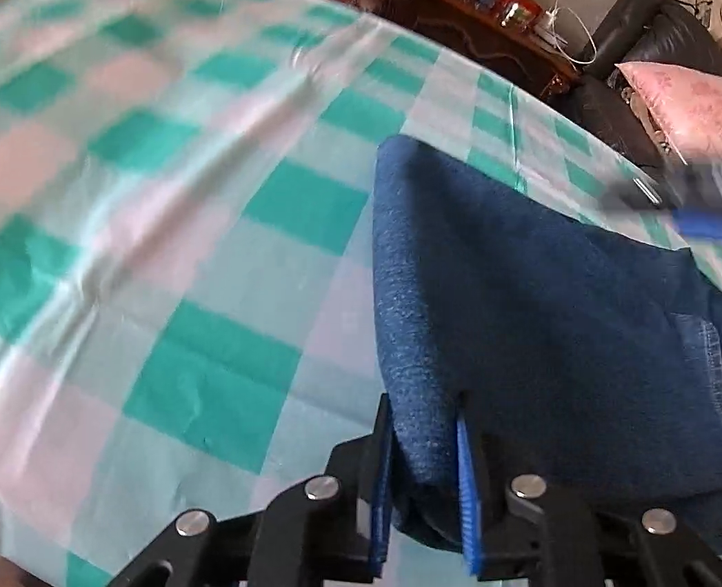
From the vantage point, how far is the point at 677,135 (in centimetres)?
67.0

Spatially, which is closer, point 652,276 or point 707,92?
point 652,276

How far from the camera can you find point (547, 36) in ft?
3.41

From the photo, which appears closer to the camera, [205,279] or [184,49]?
[205,279]

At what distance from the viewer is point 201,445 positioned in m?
0.14

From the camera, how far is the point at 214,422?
0.14 metres

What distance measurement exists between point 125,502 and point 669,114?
107.2 centimetres

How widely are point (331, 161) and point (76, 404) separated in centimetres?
19.6

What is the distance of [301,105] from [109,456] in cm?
25.2

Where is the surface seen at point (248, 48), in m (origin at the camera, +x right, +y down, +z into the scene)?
(-0.106, -0.211, 0.319)

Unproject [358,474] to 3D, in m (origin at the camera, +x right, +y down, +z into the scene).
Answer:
(-0.002, 0.038, 0.085)

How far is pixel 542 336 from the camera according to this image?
0.663 ft

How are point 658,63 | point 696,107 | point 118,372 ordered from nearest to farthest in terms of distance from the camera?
point 118,372 → point 696,107 → point 658,63

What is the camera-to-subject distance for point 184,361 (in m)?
0.15

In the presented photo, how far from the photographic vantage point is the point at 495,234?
0.23m

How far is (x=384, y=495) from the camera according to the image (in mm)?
80

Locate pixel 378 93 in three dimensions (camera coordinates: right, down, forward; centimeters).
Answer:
(1.1, -17.2, 33.8)

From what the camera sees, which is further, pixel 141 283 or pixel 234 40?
pixel 234 40

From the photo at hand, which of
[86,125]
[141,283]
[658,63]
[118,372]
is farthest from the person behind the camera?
[658,63]

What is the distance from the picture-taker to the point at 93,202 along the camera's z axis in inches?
7.13

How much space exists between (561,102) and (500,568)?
1226mm

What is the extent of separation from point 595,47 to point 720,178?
130.4cm

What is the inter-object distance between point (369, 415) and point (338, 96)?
24.8cm
